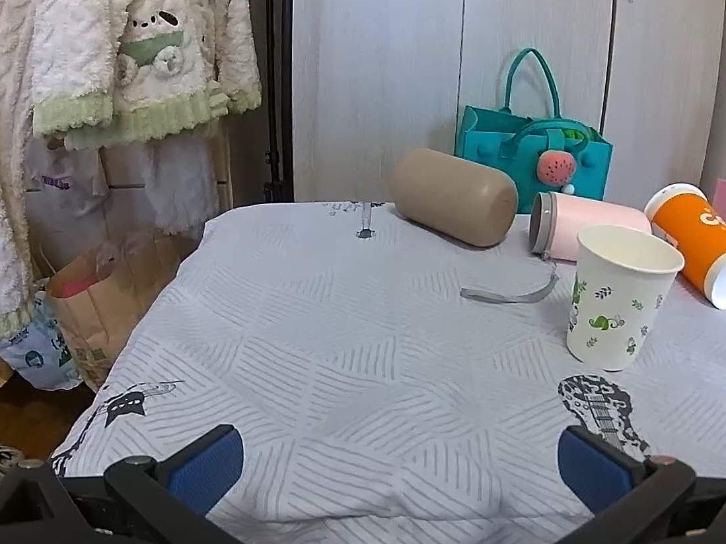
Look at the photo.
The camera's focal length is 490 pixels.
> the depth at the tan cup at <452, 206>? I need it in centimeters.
The depth is 43.9 cm.
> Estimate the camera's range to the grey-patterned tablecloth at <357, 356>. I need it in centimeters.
The grey-patterned tablecloth at <357, 356> sits about 30.3 cm away.
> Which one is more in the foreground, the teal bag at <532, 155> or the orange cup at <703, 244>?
Closer: the orange cup
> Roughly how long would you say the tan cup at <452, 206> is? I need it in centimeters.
My estimate is 12.6 cm.
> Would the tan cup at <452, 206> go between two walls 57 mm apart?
No.
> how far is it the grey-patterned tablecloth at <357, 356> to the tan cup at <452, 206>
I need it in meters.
Best guess: 0.199 m.
